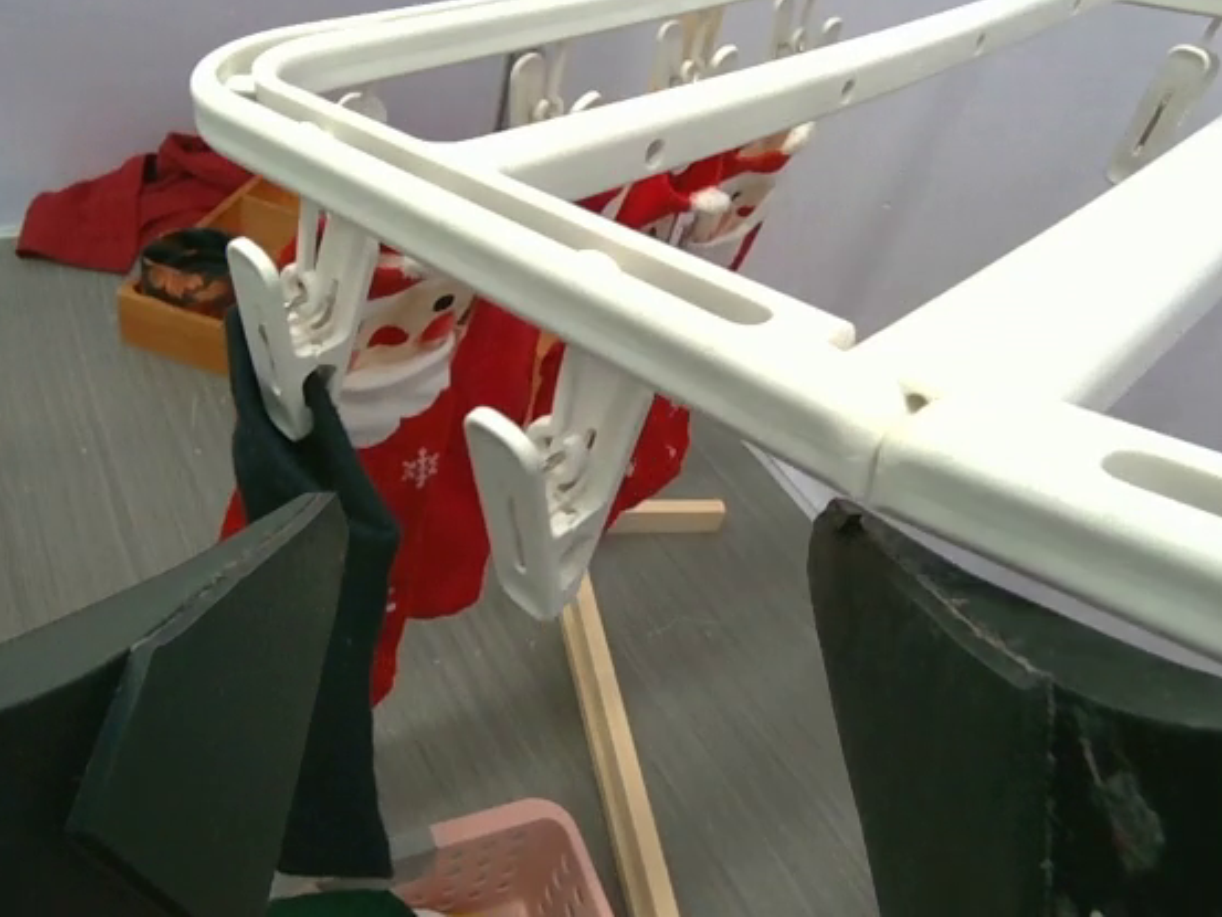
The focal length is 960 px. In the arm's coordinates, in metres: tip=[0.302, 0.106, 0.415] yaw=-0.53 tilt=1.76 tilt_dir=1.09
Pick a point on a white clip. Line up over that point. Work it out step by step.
White clip: at (549, 469)
Where the gripper would land: (568, 514)
Offset right in the picture ≈ -0.004 m
Offset up in the picture ≈ 0.007 m
Picture right, in the arm's axes = (cos(yaw), sin(yaw)) = (cos(-0.53), sin(-0.53)) = (0.863, -0.506)
Picture up, in the arm's axes = (-sin(yaw), cos(yaw)) = (0.506, 0.863)
Move = offset right × picture right + offset up × picture up = -0.004 × (0.863, -0.506) + 0.007 × (0.506, 0.863) = (0.000, 0.008) m
New position = tip + move = (0.302, 0.106) + (0.000, 0.008) = (0.302, 0.114) m
Length of the move = √(0.000² + 0.008²) = 0.008 m
Lined up to begin with (within 0.02 m)? 0.008 < 0.02, so yes
